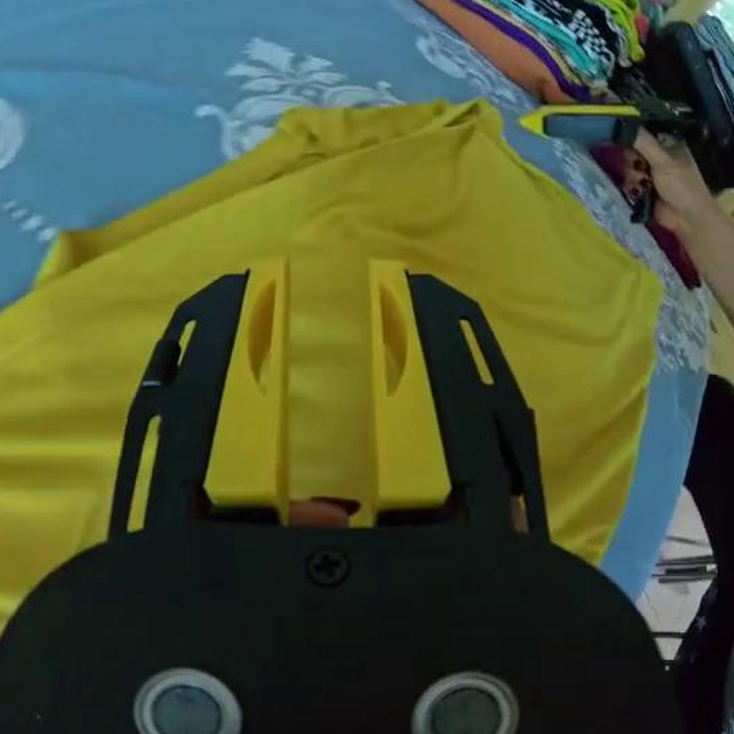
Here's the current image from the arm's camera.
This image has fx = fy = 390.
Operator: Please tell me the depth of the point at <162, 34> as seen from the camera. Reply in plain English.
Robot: The range from the camera to the point at <162, 34> is 37.5 centimetres.
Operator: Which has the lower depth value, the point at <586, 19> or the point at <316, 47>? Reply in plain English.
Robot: Between the point at <586, 19> and the point at <316, 47>, the one that comes first in depth is the point at <316, 47>.
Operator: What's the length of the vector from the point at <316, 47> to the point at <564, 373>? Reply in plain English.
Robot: The point at <316, 47> and the point at <564, 373> are 66.2 centimetres apart.
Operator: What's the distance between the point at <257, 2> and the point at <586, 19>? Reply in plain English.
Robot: From the point at <257, 2> to the point at <586, 19> it is 79.6 centimetres.
